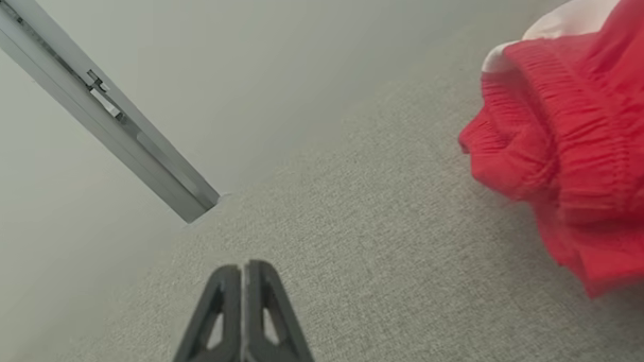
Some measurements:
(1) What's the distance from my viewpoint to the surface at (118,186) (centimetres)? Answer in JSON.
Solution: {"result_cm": 76.8}
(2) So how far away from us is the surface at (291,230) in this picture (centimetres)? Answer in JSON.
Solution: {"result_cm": 36.1}
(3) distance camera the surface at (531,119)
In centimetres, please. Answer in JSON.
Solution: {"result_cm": 22.6}
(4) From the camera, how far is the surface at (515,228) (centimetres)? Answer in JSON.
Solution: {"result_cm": 25.4}
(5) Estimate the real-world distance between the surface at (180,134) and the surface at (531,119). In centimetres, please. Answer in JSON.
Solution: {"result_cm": 60.6}
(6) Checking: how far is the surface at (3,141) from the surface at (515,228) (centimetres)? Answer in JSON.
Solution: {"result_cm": 71.5}
